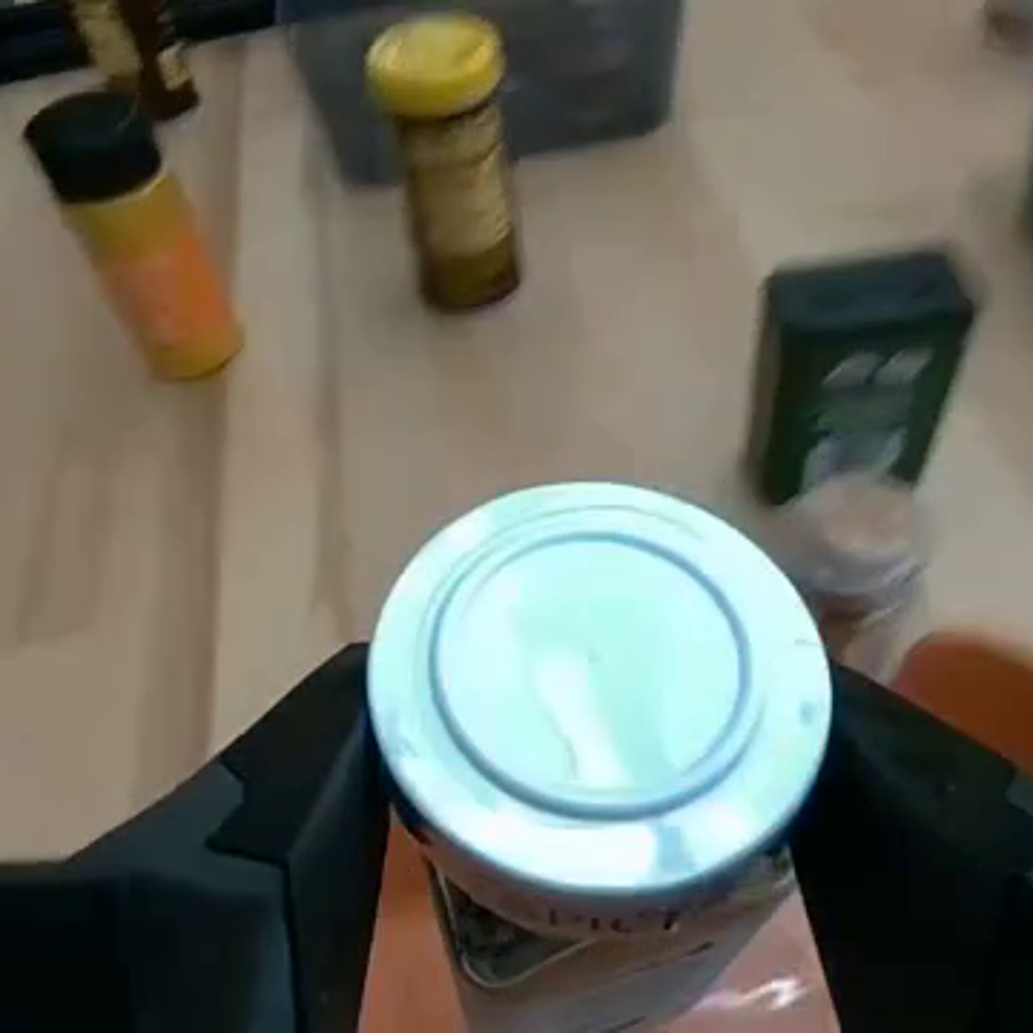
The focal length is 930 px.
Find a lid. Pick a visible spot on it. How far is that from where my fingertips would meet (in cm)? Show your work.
Where the fingertips would meet: pixel (590, 680), depth ≈ 10.9 cm
Lid: pixel (601, 670), depth ≈ 8.6 cm
Forward = object depth − fingertip depth = 8.6 − 10.9 = -2.3 cm
Right of the fingertips ≈ -0.1 cm
Down from the fingertips ≈ -0.5 cm
Distance = √(forward² + right² + down²) = √((-2.3)² + (-0.1)² + (-0.5)²) = 2.4 cm
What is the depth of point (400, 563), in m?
0.33
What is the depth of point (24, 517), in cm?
36.9
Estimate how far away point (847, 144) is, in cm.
45.1
